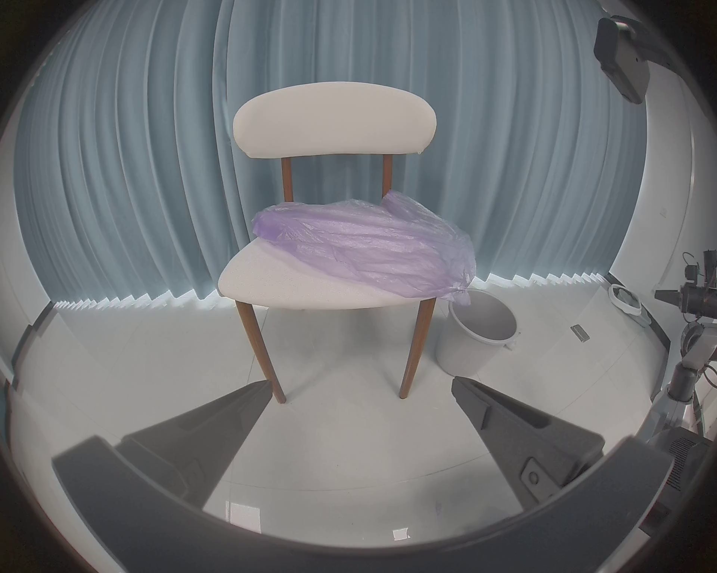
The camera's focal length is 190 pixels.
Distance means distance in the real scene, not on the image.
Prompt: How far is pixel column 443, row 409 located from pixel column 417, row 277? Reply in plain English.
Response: The distance is about 489 millimetres.

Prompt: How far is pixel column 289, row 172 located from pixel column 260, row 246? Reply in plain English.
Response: The distance is about 321 millimetres.

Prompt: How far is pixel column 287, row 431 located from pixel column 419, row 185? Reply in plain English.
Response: The distance is about 992 millimetres.

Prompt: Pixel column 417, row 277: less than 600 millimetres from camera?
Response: Yes

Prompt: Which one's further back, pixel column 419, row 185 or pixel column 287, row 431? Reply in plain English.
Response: Probably pixel column 419, row 185.

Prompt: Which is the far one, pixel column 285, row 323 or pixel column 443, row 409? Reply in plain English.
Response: I'd go with pixel column 285, row 323.

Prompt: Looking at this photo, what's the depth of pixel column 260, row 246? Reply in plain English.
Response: About 335 millimetres from the camera.

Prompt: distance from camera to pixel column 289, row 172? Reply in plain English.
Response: 509 millimetres from the camera.

